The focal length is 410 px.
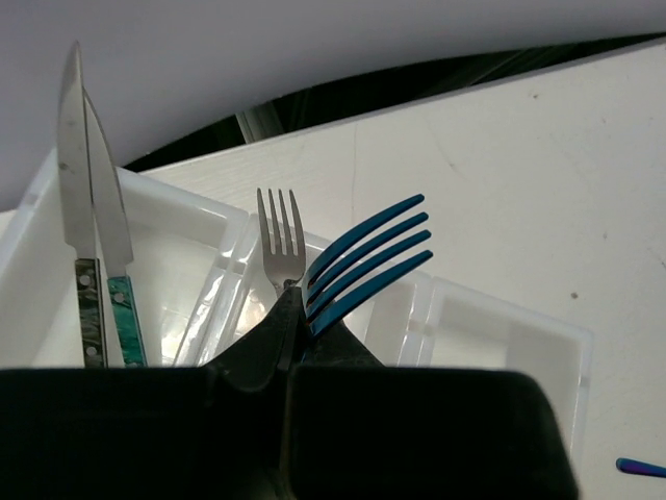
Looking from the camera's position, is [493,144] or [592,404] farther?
[493,144]

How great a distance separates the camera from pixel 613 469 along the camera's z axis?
13.10 inches

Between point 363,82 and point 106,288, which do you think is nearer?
point 106,288

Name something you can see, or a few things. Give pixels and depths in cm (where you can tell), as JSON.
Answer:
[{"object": "silver fork", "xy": [278, 234]}, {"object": "white tray", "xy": [500, 333], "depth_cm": 29.5}, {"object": "blue fork", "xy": [365, 269]}]

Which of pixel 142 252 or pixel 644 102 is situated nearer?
pixel 142 252

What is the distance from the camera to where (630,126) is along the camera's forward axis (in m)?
0.430

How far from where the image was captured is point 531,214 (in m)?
0.379

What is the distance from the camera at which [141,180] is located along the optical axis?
0.240 meters

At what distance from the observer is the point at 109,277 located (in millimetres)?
249

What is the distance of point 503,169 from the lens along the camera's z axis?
386 mm

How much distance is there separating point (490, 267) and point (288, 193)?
187 mm

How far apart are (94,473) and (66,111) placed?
0.818ft

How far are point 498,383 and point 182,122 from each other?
0.343 metres

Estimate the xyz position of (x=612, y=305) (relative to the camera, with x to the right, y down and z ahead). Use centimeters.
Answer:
(26.4, 4.8, 37.2)

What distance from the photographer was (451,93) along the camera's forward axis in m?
0.400

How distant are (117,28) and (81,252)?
5.13 inches

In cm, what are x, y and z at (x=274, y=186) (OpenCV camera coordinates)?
(-4.2, -5.5, 33.9)

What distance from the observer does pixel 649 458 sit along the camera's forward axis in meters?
0.341
